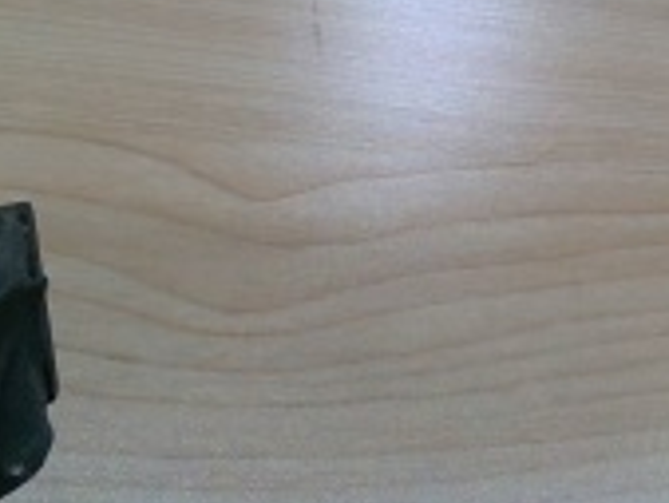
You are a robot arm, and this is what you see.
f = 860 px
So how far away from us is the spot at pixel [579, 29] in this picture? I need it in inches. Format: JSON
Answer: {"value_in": 8.0}
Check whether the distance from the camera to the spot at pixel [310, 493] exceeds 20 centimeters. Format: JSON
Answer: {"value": false}
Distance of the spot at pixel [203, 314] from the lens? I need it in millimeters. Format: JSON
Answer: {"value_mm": 132}
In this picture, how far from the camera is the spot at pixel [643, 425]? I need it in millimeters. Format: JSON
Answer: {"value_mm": 132}
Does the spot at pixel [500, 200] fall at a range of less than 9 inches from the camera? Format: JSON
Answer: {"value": true}
